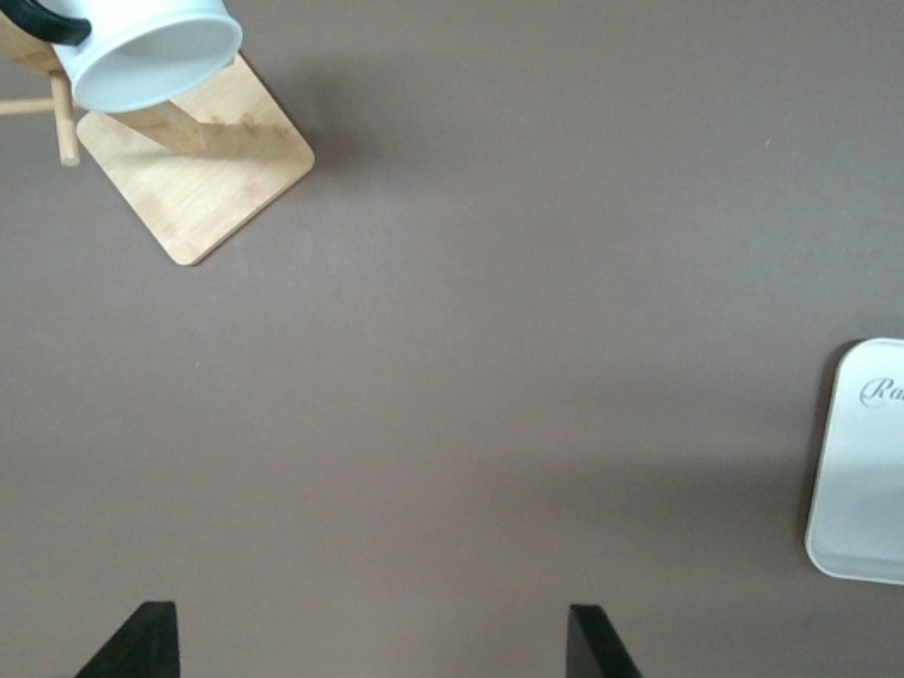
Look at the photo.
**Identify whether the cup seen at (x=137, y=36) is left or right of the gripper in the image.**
Left

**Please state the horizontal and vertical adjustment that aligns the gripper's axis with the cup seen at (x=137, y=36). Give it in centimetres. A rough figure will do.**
Left by 12 cm, up by 21 cm

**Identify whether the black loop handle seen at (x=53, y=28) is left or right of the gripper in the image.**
Left

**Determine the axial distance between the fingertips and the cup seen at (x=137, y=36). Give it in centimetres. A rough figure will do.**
~16 cm

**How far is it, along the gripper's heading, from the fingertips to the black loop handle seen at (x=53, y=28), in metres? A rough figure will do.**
~0.13 m

